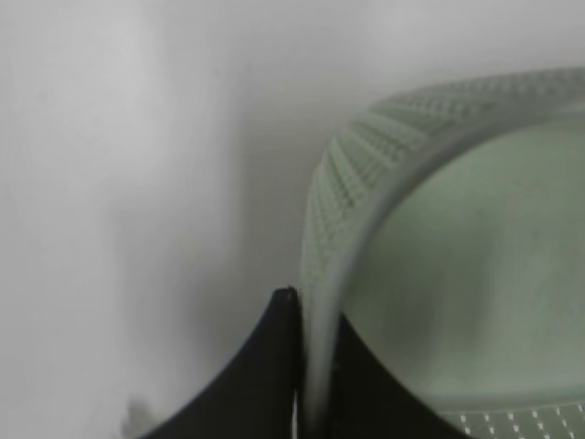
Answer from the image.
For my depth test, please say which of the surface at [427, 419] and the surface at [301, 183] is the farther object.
The surface at [301, 183] is more distant.
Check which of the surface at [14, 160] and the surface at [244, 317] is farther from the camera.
The surface at [244, 317] is further.
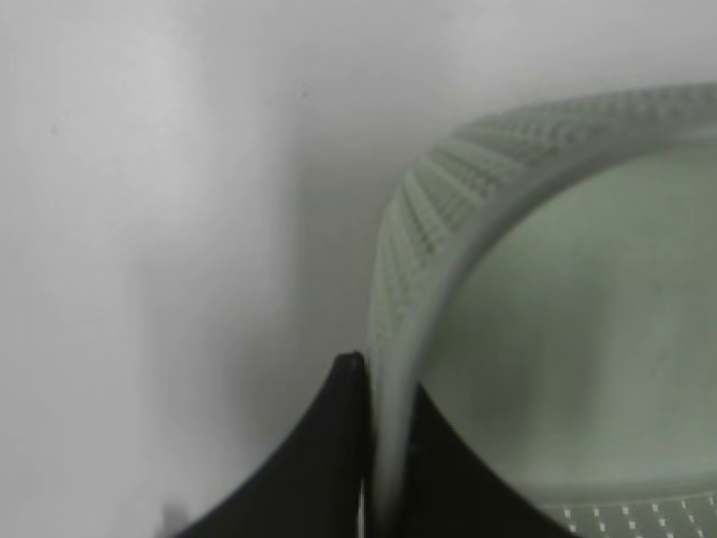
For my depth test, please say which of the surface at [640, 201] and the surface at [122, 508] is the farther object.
The surface at [122, 508] is more distant.
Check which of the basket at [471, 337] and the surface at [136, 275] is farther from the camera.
The surface at [136, 275] is further.
